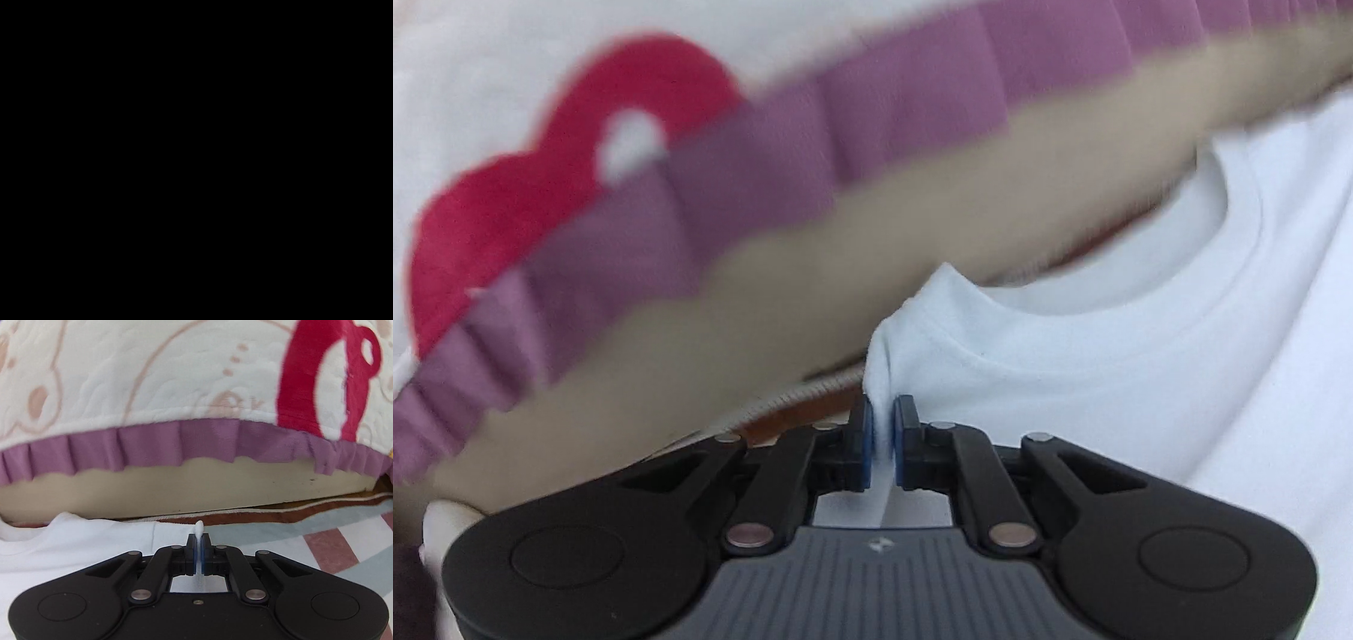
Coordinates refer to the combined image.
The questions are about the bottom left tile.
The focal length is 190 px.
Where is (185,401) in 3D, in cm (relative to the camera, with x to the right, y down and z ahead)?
(-1.0, -7.0, 16.5)

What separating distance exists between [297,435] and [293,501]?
15.2 centimetres

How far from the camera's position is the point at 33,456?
165mm

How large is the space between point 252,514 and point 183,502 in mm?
92

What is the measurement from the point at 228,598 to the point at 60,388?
0.21 m

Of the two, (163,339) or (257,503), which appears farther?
(257,503)

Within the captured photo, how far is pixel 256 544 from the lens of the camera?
21.0cm

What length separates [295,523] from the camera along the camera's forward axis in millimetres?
236

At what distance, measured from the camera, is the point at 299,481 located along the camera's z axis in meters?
0.25

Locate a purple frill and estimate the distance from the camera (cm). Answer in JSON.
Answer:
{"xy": [149, 447], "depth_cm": 18.3}

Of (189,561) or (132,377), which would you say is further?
(132,377)

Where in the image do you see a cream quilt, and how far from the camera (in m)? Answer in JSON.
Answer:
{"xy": [162, 379], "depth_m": 0.153}

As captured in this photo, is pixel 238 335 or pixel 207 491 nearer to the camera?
pixel 238 335

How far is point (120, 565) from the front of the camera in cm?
7.9

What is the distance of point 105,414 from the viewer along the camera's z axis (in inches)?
6.32

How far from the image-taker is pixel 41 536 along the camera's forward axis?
20.3 centimetres

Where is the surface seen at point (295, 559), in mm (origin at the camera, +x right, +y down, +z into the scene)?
(112, 87, 188)

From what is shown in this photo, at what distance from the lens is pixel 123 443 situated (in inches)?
6.99

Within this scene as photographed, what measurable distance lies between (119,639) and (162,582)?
0.097 ft
